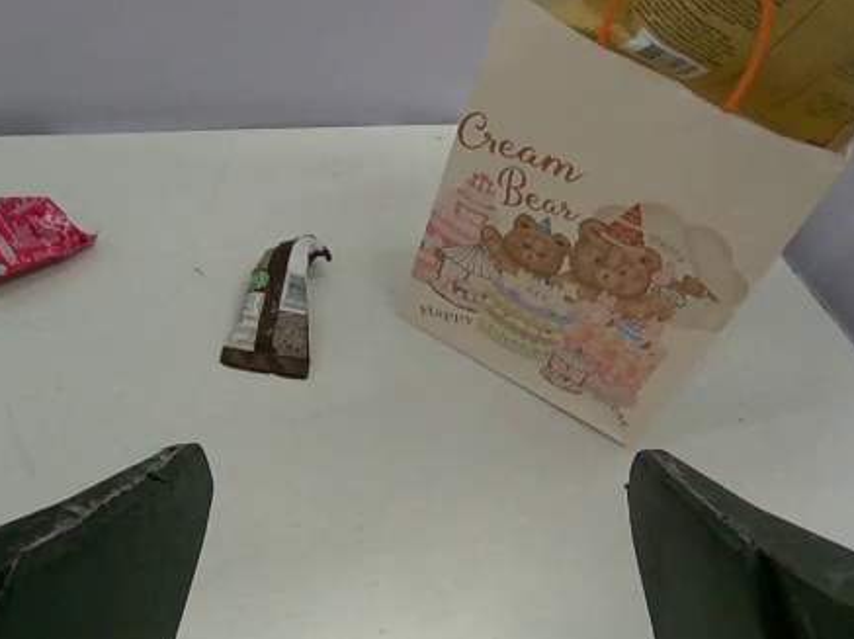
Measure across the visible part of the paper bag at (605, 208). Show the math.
True size ≈ 20.3 cm
Endpoints: (470, 108), (737, 307)
Size in pixels = √((737 − 470)² + (307 − 108)²) = 333 px
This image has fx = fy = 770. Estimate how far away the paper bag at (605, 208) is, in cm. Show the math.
Distance from the camera = focal length × true size ÷ size in pixels = 770 × 20.3 ÷ 333 = 46.9 cm
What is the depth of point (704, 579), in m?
0.106
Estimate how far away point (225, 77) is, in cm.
66.6
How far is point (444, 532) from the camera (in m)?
0.511
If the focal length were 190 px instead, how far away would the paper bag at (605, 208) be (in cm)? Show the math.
Distance from the camera = focal length × true size ÷ size in pixels = 190 × 20.3 ÷ 333 = 11.6 cm
